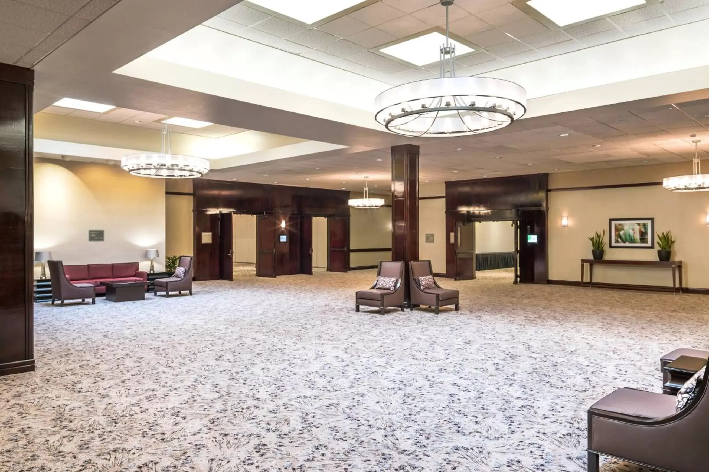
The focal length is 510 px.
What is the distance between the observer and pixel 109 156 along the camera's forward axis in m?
12.5

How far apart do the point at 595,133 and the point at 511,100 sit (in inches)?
191

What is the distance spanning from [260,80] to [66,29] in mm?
3027

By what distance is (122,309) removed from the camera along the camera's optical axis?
10594 mm

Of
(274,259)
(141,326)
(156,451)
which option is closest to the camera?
(156,451)

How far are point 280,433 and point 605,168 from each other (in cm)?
1392

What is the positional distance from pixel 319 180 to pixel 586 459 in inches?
587

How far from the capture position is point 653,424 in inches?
119

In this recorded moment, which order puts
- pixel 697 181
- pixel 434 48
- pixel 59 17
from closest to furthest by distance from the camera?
pixel 59 17 < pixel 434 48 < pixel 697 181

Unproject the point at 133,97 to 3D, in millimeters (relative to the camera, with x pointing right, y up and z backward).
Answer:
(-3067, 1925, -7000)

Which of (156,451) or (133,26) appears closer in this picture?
(156,451)

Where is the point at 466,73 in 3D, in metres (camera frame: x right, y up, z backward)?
(1.79, 2.60, -8.13)

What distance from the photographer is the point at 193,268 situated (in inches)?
608

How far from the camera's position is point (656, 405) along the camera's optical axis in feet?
10.8

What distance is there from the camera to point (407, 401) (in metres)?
4.76

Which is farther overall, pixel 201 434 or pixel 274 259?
pixel 274 259

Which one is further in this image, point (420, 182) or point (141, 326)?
point (420, 182)

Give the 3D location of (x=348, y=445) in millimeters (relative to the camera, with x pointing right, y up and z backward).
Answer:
(-47, -1556, -3762)

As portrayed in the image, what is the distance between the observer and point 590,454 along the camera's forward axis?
3331 millimetres

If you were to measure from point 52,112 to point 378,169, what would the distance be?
27.6ft

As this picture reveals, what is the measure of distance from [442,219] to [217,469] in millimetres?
16629

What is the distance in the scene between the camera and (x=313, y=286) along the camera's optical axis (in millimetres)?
15109

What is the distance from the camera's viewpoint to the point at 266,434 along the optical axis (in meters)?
3.97
